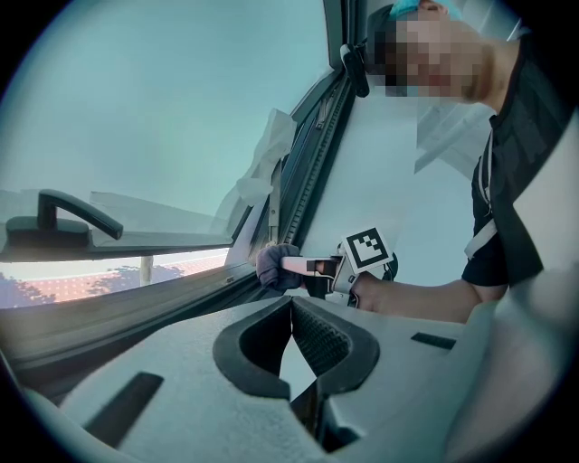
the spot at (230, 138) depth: 246 millimeters
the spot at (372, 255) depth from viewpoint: 180 millimeters
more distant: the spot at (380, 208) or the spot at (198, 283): the spot at (380, 208)
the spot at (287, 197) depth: 374 millimeters
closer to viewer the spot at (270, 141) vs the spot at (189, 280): the spot at (189, 280)
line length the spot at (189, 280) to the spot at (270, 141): 356 millimeters
